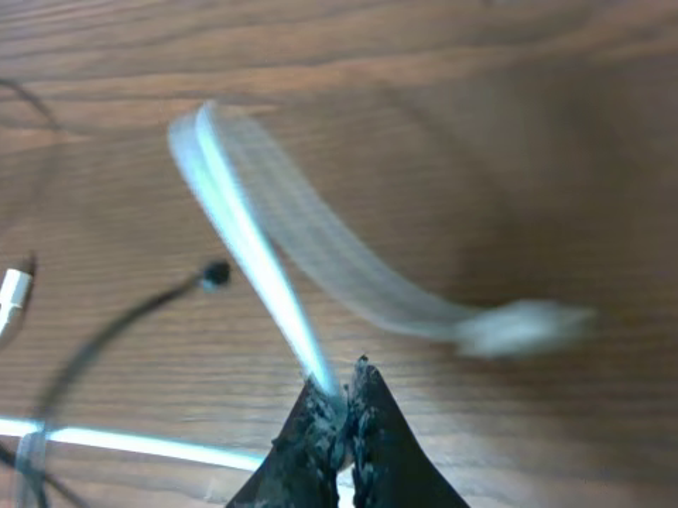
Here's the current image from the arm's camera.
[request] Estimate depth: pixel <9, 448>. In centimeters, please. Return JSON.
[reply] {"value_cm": 21}
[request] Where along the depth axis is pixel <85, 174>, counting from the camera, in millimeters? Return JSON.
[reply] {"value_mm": 237}
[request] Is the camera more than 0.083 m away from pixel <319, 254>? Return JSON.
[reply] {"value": true}
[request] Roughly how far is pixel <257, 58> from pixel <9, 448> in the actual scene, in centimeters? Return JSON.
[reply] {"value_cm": 22}
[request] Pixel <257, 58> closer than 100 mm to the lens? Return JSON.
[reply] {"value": false}
